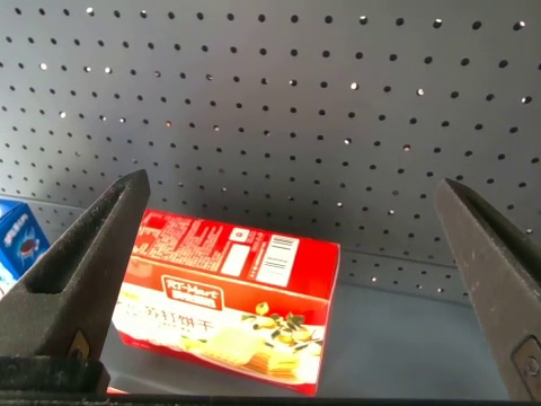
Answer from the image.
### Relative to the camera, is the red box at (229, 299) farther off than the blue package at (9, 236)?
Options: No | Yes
No

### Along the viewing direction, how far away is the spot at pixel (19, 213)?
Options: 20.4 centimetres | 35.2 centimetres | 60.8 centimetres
35.2 centimetres

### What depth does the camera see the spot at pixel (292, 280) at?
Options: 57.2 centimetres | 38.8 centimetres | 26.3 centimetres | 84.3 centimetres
26.3 centimetres

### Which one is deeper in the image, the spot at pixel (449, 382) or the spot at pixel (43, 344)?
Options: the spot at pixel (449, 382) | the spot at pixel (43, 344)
the spot at pixel (449, 382)

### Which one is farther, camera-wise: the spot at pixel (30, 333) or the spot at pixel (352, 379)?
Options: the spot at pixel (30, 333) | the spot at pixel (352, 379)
the spot at pixel (352, 379)

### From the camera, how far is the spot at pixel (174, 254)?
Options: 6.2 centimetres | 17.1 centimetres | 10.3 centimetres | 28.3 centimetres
28.3 centimetres

